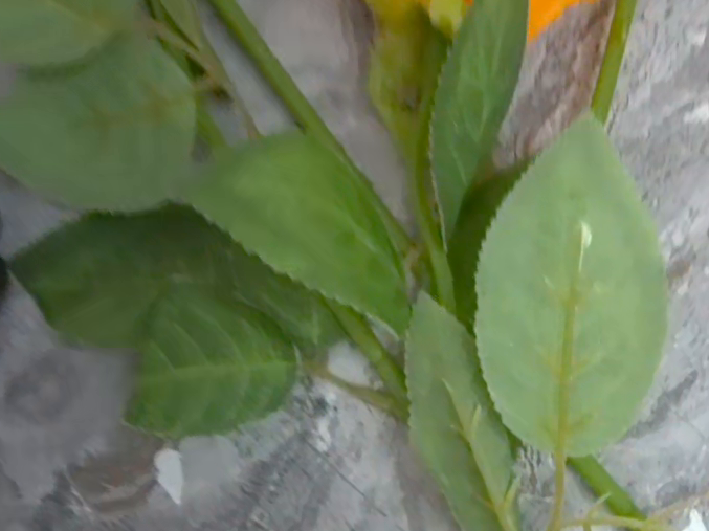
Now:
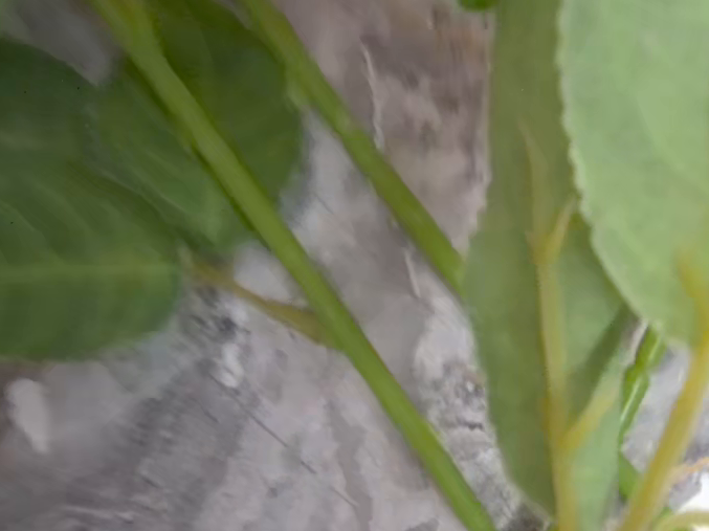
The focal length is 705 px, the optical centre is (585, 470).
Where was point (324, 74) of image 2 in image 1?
[396, 217]
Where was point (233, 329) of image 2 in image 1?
[325, 407]
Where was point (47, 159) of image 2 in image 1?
[199, 288]
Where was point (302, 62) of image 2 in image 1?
[380, 209]
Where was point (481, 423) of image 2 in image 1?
hidden
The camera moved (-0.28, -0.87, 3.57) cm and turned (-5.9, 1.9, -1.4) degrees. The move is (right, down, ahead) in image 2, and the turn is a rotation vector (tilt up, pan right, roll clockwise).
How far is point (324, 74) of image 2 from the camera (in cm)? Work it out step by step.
Same point in image 1: (396, 217)
Lens distortion: small, but non-square pixels can throw off triangulation
Estimated depth ≈ 13.0 cm
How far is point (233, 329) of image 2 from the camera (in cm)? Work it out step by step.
Same point in image 1: (325, 407)
Lens distortion: small, but non-square pixels can throw off triangulation
Estimated depth ≈ 13.2 cm
